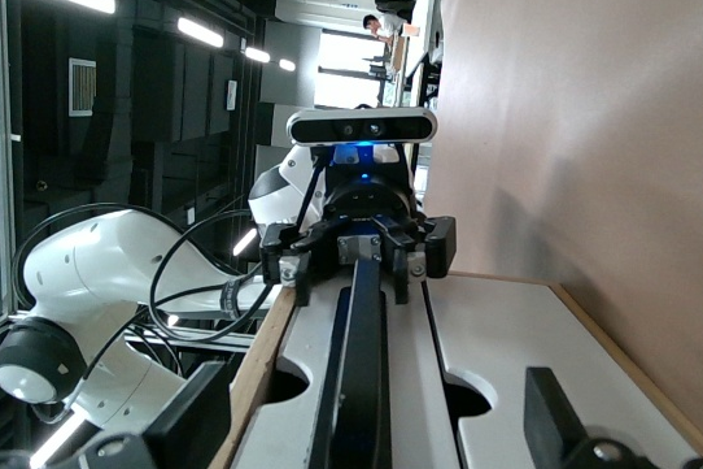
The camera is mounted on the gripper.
the handle seen at (365,361) distance along gripper axis (centimetres):
1
